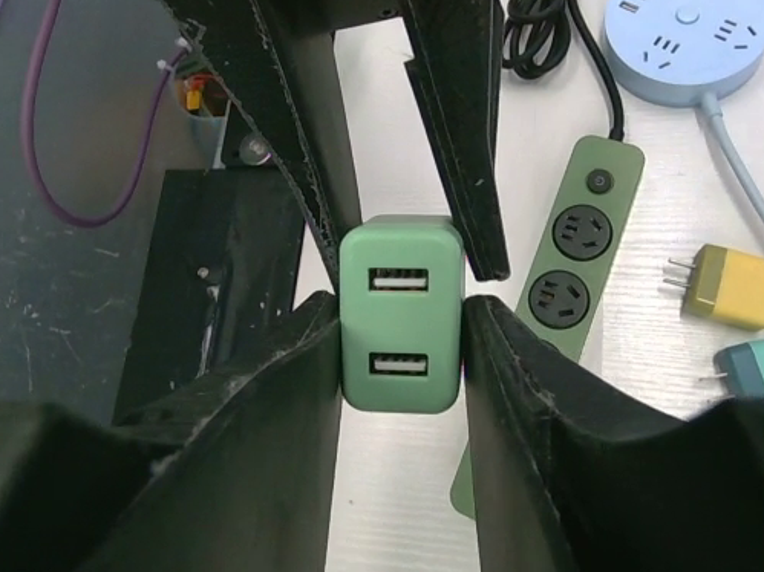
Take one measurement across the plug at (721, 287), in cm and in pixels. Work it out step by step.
Real span ≈ 4.1 cm
Edge pixels: (714, 318), (731, 250)
Span in pixels = √((731 − 714)² + (318 − 250)²) = 70 px
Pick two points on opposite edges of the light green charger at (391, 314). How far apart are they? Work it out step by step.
Real span ≈ 2.5 cm
Edge pixels: (340, 314), (460, 314)
Span in pixels = 460 − 340 = 120 px
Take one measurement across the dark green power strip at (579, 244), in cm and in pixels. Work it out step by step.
Real span ≈ 4.5 cm
Edge pixels: (544, 233), (615, 257)
Span in pixels = √((615 − 544)² + (257 − 233)²) = 75 px
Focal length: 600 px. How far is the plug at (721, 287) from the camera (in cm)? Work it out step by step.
Distance from the camera = focal length × real span / span in pixels = 600 × 4.1 / 70 = 35.1 cm
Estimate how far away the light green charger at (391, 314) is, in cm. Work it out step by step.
Distance from the camera = focal length × real span / span in pixels = 600 × 2.5 / 120 = 12.5 cm
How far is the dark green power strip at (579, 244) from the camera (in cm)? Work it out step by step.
Distance from the camera = focal length × real span / span in pixels = 600 × 4.5 / 75 = 36.0 cm
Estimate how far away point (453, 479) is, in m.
0.377
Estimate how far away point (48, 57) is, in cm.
58.2
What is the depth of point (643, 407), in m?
0.077
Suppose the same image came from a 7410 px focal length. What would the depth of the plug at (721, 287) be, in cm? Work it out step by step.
Distance from the camera = focal length × real span / span in pixels = 7410 × 4.1 / 70 = 434.0 cm
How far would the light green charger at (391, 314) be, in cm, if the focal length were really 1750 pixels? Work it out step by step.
Distance from the camera = focal length × real span / span in pixels = 1750 × 2.5 / 120 = 36.5 cm
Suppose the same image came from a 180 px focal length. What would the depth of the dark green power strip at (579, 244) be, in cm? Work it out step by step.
Distance from the camera = focal length × real span / span in pixels = 180 × 4.5 / 75 = 10.8 cm
